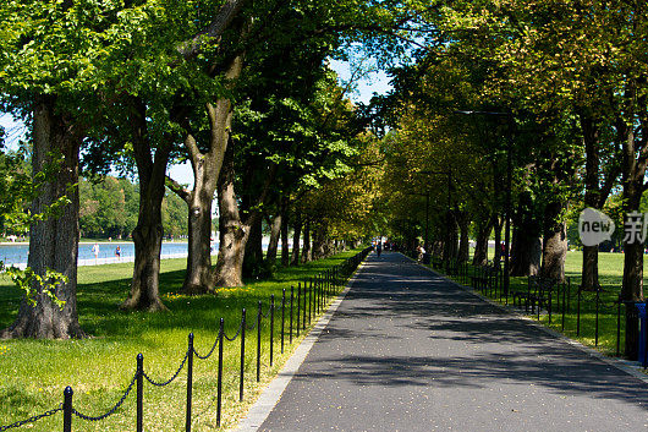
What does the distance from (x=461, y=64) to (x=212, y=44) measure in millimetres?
10555

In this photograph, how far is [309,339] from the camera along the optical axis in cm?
1759

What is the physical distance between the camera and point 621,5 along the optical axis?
21.8 m

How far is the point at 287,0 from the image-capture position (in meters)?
23.2

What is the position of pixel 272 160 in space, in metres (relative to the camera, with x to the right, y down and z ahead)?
(-1.95, -2.07, 32.07)

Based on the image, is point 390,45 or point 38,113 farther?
point 390,45

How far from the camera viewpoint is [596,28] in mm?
20495

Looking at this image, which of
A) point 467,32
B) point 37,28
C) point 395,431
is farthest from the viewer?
point 467,32

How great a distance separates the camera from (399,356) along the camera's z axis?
590 inches

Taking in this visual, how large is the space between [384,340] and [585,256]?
61.1 feet

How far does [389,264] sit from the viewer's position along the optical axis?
239 ft

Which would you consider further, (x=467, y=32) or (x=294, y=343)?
(x=467, y=32)

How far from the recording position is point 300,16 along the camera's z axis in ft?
80.0

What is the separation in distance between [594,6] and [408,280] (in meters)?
24.4

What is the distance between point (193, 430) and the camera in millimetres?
8930

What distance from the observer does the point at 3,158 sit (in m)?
10.6

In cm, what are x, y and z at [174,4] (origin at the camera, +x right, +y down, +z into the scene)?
(-320, -453, 1837)

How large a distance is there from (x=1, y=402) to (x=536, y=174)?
30113 mm

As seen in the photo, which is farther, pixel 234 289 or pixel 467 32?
pixel 234 289

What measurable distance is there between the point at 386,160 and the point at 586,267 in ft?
105

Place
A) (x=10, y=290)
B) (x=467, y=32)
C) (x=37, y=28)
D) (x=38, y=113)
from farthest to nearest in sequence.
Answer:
(x=10, y=290)
(x=467, y=32)
(x=38, y=113)
(x=37, y=28)

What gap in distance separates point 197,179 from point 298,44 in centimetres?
547

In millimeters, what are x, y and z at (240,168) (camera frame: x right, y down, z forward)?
(-3574, -2039, 36532)
